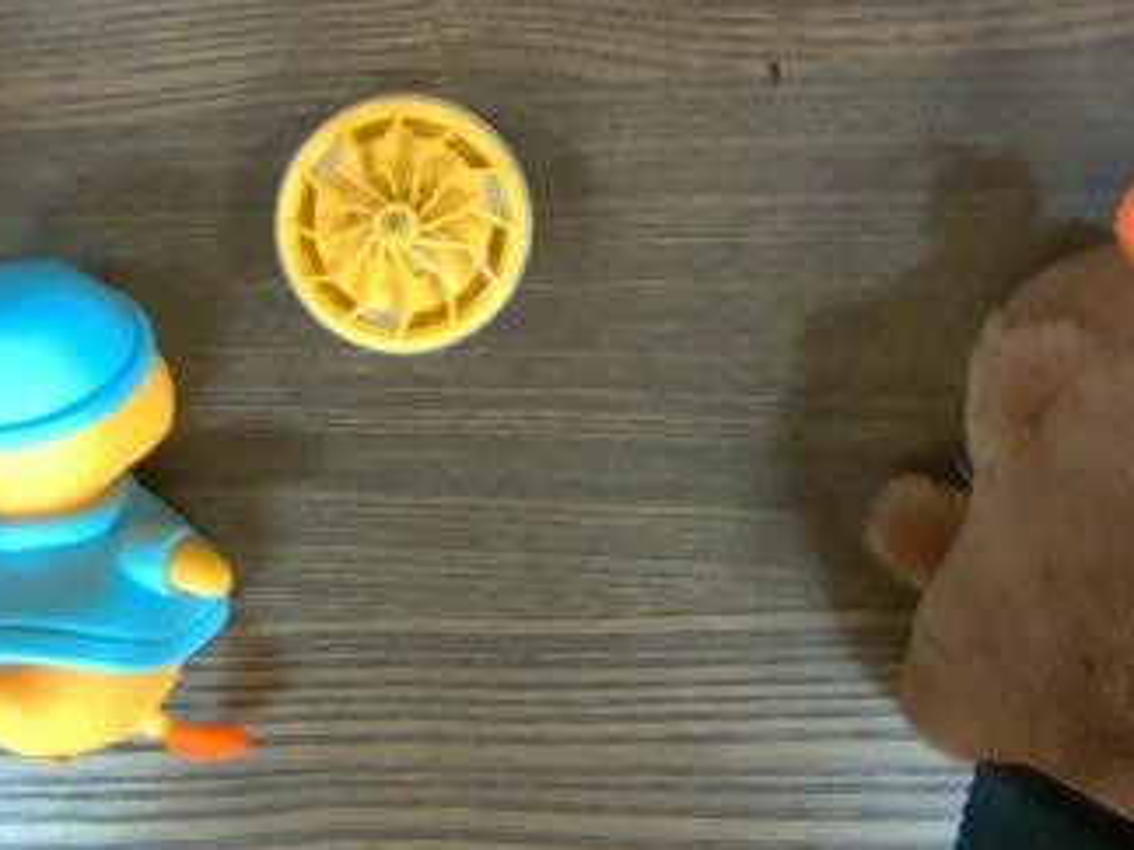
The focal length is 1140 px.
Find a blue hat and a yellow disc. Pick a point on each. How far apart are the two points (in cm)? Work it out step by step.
Blue hat: at (29, 344), depth ≈ 21.7 cm
Yellow disc: at (400, 229), depth ≈ 22.7 cm
Gap across the image ≈ 7.5 cm
Depth gap = 22.7 - 21.7 = 1.0 cm
Straight-line distance = sqrt(gap across the image^2 + depth gap^2) = sqrt(7.5^2 + 1.0^2) = 7.6 cm
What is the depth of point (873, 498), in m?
0.251
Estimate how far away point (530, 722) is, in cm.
26.6
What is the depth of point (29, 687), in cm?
22.7
